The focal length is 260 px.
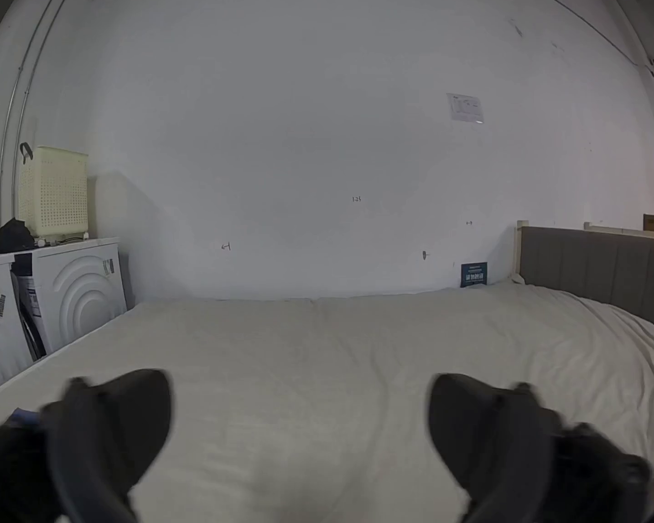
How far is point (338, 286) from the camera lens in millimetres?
1244

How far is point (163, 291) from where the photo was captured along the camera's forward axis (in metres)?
1.214

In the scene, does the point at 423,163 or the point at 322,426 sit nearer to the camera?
the point at 322,426

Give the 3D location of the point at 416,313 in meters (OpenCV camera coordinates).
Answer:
(0.332, 0.194, 0.916)

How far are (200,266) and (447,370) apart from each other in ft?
3.784

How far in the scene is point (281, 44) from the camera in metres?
1.036

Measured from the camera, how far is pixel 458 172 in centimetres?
119.0

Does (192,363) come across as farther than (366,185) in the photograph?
No

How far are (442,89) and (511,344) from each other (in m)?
1.265

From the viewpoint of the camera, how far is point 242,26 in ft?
3.267

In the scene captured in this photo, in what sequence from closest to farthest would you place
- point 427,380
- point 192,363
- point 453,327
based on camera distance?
point 427,380 < point 192,363 < point 453,327

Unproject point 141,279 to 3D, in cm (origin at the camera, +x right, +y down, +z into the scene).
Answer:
(-103.1, 11.3, 120.0)

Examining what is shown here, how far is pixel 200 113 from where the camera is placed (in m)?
1.080

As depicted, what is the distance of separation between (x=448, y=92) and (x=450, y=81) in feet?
0.260

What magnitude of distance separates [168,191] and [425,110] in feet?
4.577

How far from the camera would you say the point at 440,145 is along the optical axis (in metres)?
1.166

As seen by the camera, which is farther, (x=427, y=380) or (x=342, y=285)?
(x=342, y=285)

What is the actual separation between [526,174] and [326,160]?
119.9 centimetres

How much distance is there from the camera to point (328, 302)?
1.084 meters

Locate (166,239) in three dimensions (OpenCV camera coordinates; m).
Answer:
(-0.833, -0.111, 1.174)

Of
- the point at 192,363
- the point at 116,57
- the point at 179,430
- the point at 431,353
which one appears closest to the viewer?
the point at 179,430

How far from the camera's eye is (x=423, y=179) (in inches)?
46.81

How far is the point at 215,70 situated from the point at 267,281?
1.165 m
